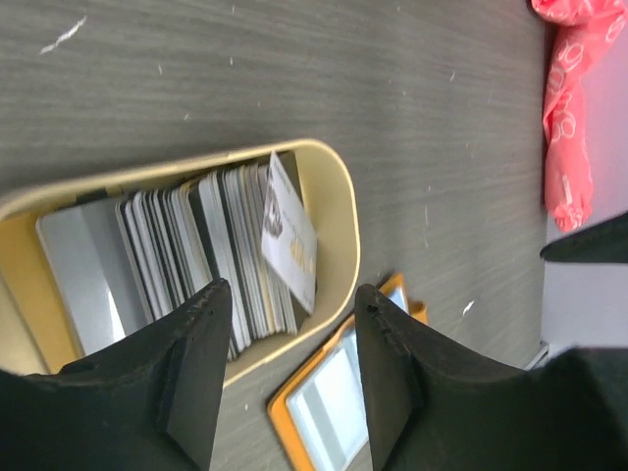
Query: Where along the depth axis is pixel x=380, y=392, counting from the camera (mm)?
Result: about 101 mm
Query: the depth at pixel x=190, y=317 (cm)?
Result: about 10.4 cm
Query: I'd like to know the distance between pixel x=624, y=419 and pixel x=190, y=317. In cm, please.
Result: about 9.0 cm
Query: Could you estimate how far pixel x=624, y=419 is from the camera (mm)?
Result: about 32 mm
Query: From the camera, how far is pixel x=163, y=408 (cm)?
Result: about 7.2 cm
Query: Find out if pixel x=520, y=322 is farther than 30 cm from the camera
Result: yep
